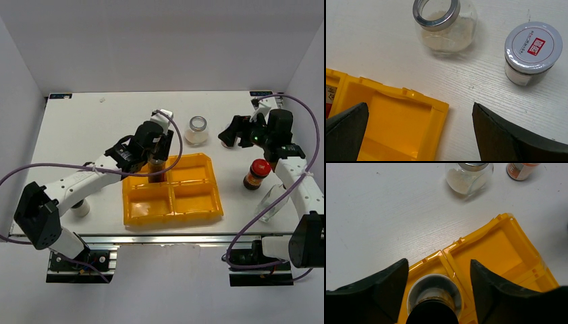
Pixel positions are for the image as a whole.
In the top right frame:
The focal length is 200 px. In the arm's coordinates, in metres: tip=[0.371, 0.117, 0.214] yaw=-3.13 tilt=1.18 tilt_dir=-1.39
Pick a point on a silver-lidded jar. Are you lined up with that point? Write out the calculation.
Silver-lidded jar: at (532, 47)
Going straight down, the gripper lands at: (466, 123)
Gap right in the image ≈ 0.098 m
Gap up in the image ≈ 0.080 m
Image right, in the arm's axes = (cos(yaw), sin(yaw)) = (cos(-3.13), sin(-3.13)) = (-1.000, -0.012)
Image up, in the arm's axes = (-sin(yaw), cos(yaw)) = (0.012, -1.000)
Move = gap right · image right + gap up · image up = 0.098 · (-1.000, -0.012) + 0.080 · (0.012, -1.000) = (-0.097, -0.081) m
Target = tip + move = (0.371, 0.117) + (-0.097, -0.081) = (0.274, 0.036) m
Length of the move = √((-0.097)² + (-0.081)²) = 0.126 m
Lined up (within 0.02 m)? 0.126 ≥ 0.02, so no
